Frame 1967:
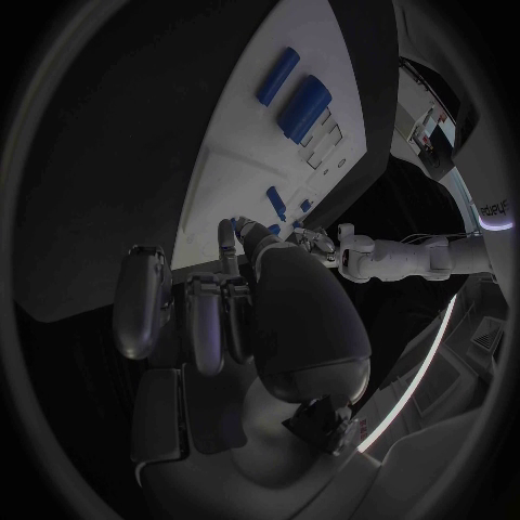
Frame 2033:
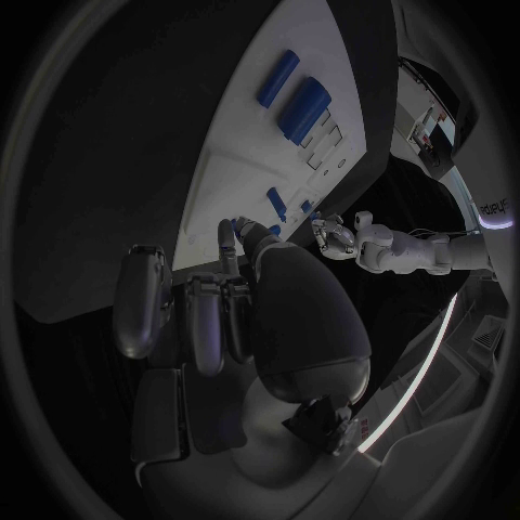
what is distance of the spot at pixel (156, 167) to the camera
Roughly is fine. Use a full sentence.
In camera coordinates, the spot at pixel (156, 167) has a depth of 0.12 m.
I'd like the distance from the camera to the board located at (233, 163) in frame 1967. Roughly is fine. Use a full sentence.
Relative to the camera, the board located at (233, 163) in frame 1967 sits at a depth of 0.15 m.
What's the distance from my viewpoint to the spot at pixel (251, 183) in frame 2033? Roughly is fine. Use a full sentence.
The spot at pixel (251, 183) in frame 2033 has a depth from the camera of 0.19 m.
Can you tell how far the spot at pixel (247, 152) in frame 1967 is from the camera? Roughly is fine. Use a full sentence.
In camera coordinates, the spot at pixel (247, 152) in frame 1967 has a depth of 0.16 m.
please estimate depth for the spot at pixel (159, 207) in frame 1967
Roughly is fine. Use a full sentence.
Relative to the camera, the spot at pixel (159, 207) in frame 1967 sits at a depth of 0.16 m.
